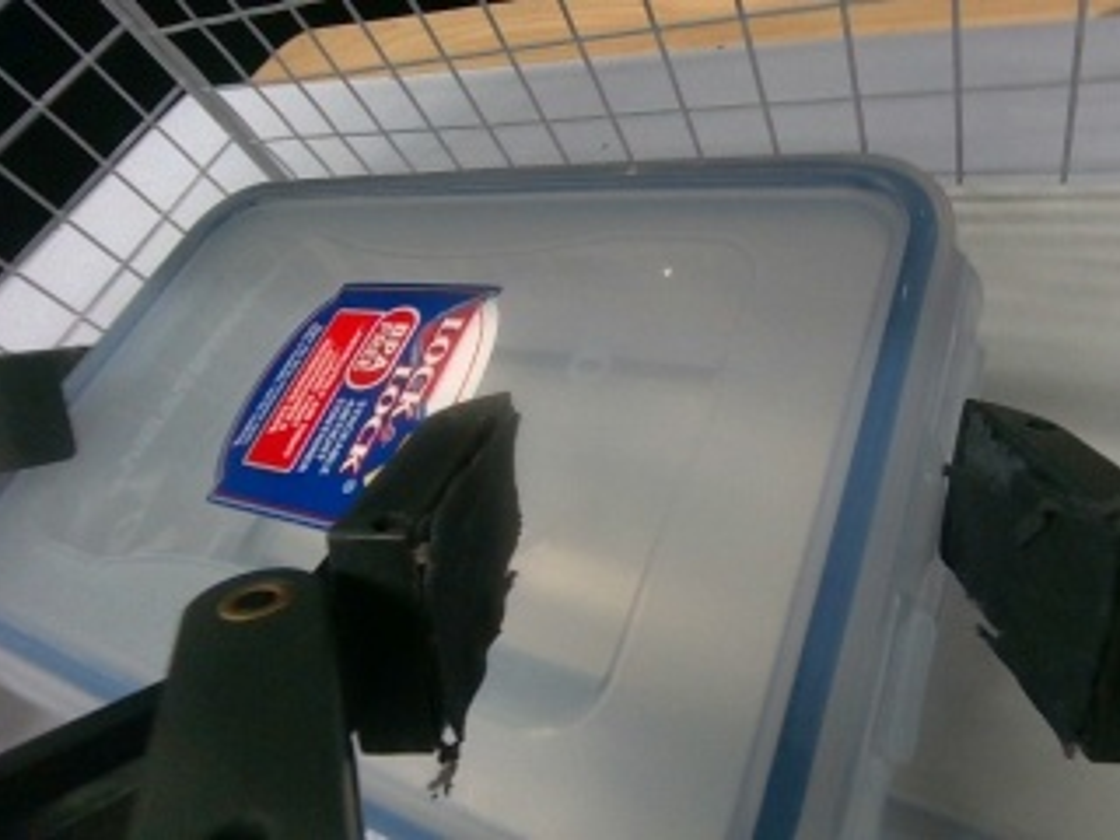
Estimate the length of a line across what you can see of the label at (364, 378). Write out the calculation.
Actual size ≈ 6.4 cm
Edges: (232, 505), (465, 283)
Size in the image = sqrt((465 - 232)^2 + (505 - 283)^2) = 322 px
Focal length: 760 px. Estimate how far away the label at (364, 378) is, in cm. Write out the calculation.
Distance = focal length * actual size / size in the image = 760 * 6.4 / 322 = 15.1 cm
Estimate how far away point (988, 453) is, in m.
0.088
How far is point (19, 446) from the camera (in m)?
0.154
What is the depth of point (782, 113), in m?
0.260
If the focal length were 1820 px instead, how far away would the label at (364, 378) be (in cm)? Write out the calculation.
Distance = focal length * actual size / size in the image = 1820 * 6.4 / 322 = 36.2 cm
